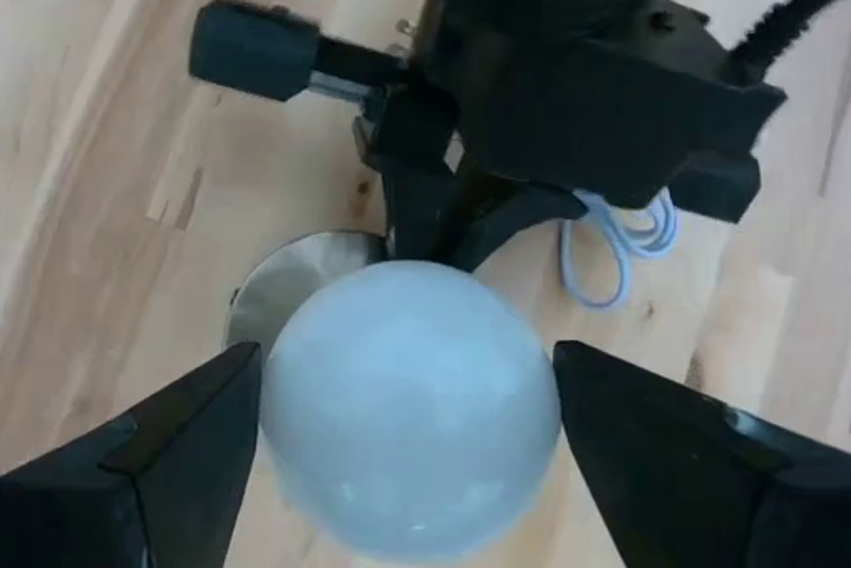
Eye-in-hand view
Tell me the sideways distance I'd have to cover to line up with the bulb. (in cm) Answer in a sentence.
To be in line with the bulb, the fingertips should slide 0.2 cm left.
depth of the bulb
(in cm) Answer in a sentence.
The distance between the camera and the bulb comes out to 8.8 cm.
